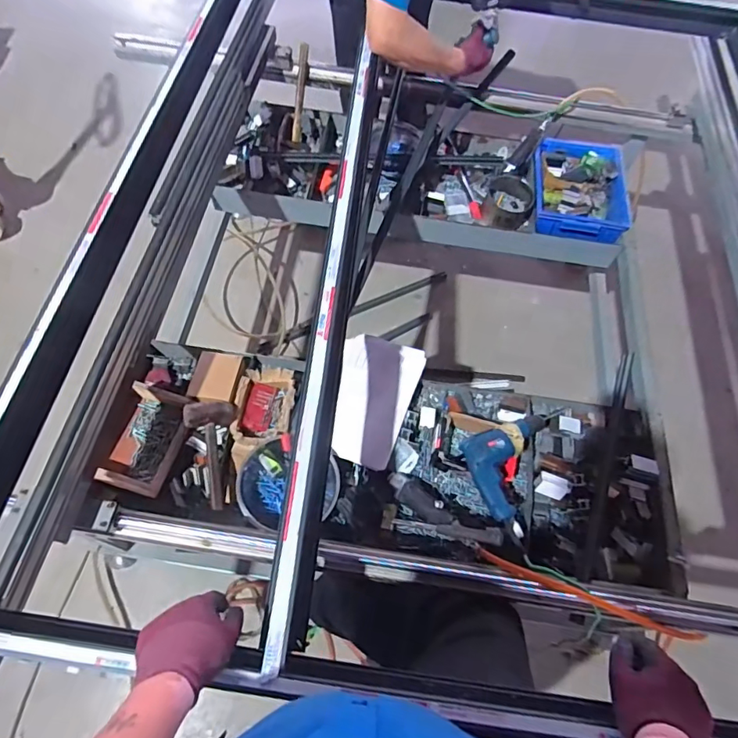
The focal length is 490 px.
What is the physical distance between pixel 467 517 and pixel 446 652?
1.125 ft

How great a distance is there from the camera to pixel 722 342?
2.127 m

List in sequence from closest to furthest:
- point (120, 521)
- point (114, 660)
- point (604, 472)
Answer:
1. point (114, 660)
2. point (120, 521)
3. point (604, 472)

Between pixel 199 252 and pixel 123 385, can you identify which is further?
pixel 199 252

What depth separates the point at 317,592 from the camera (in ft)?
3.951

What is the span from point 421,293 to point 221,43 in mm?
1184

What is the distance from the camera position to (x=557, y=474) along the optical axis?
120.0 cm

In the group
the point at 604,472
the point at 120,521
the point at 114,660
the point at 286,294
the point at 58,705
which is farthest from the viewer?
the point at 286,294

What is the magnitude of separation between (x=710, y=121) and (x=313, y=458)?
160.3cm

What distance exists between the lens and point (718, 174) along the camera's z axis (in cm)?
143.3

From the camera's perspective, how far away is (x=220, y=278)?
205.5 centimetres

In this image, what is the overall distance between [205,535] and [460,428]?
2.033ft

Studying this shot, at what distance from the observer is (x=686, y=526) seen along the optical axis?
1.860 metres

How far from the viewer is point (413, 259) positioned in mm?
2246

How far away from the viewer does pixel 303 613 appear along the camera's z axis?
0.709 m

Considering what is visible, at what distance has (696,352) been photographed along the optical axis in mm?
2235

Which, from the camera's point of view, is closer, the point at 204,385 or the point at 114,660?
the point at 114,660

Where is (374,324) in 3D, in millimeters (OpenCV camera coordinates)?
(24, -181, 2021)

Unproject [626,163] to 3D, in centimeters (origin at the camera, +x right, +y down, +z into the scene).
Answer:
(90.6, -72.2, 173.2)

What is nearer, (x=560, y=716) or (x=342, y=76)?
(x=560, y=716)

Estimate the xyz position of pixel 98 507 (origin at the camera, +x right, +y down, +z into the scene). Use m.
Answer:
(-0.494, 0.253, 0.898)

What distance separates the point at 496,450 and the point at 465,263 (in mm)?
1357

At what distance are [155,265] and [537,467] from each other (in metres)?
0.975
